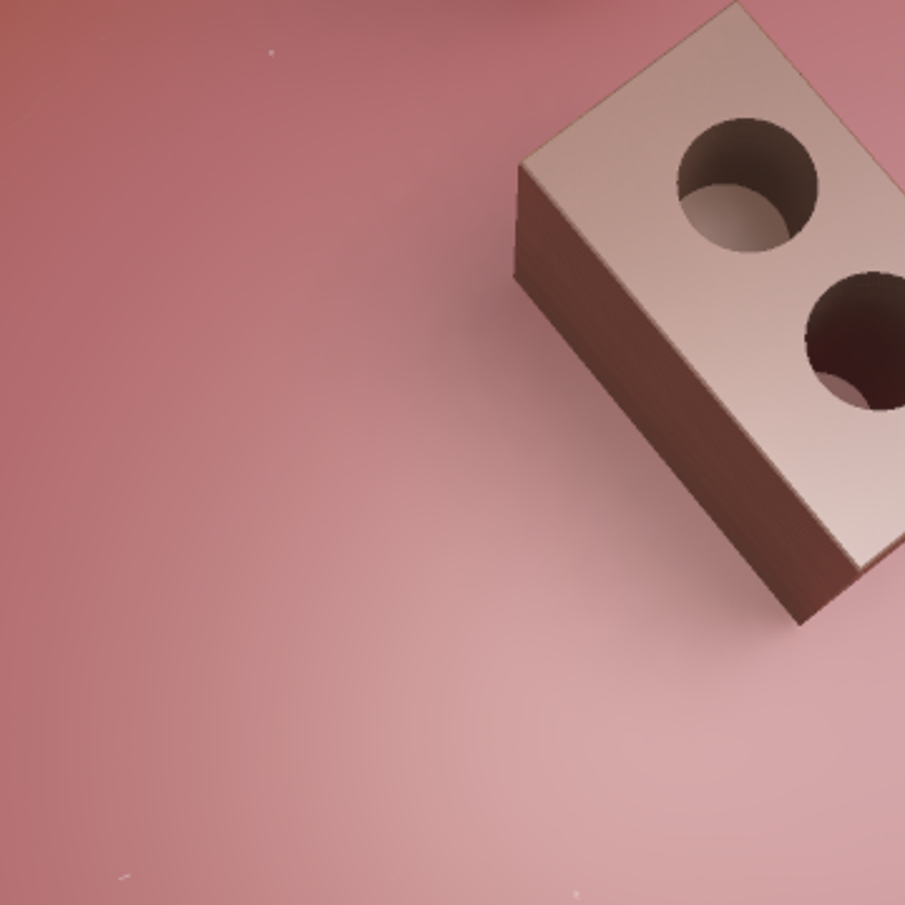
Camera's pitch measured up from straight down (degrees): 12
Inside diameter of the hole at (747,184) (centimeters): 2.3
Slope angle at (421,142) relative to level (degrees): 0
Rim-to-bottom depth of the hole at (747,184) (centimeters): 3.3
